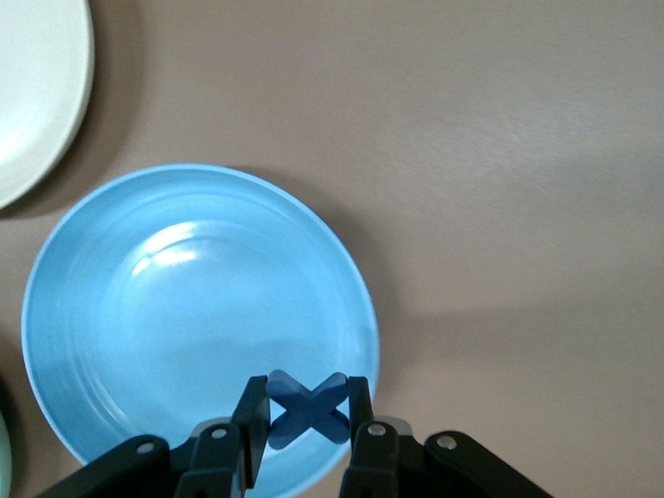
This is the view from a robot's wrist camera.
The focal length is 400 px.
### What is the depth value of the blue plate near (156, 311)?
Around 9.5 inches

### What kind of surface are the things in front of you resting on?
They are resting on a plain, smooth, beige-brown surface.

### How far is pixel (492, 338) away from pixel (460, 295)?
Around 1.3 inches

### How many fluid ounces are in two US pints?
Two US pints contain 32 US fluid ounces.

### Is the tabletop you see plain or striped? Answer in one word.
Plain

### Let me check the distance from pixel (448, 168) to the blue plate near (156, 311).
Around 7.5 inches

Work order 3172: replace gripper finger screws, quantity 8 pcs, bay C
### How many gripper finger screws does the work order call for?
The work order calls for 8 pcs of gripper finger screws.

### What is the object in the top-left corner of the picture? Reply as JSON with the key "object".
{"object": "white plate"}

